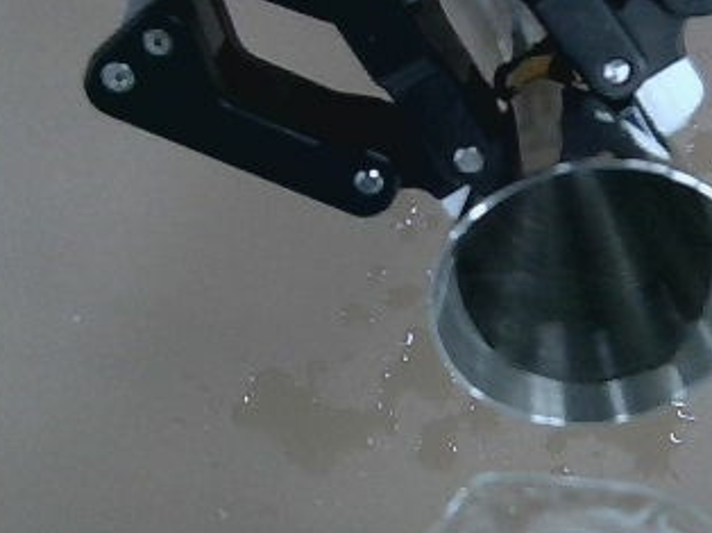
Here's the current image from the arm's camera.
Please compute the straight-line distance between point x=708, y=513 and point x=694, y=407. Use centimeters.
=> 4.7 cm
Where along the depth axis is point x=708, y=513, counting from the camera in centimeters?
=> 41.5 cm
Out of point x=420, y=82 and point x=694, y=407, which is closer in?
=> point x=420, y=82
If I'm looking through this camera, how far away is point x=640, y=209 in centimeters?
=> 16.1 cm
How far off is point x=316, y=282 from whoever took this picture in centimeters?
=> 40.2 cm
